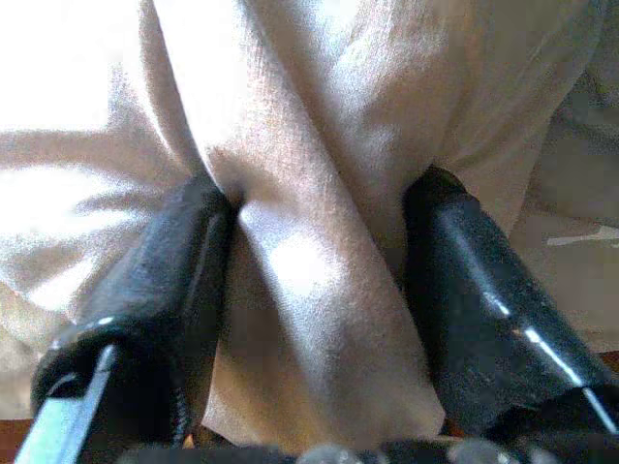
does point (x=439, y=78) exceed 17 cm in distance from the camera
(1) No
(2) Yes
1
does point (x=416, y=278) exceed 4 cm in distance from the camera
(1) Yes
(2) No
1
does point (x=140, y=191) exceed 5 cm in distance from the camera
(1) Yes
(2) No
1
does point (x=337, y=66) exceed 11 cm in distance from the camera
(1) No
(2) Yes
1
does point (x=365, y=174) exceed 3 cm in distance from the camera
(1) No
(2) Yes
2
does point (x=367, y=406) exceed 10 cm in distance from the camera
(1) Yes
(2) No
2
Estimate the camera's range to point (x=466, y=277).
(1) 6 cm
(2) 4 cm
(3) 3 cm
1
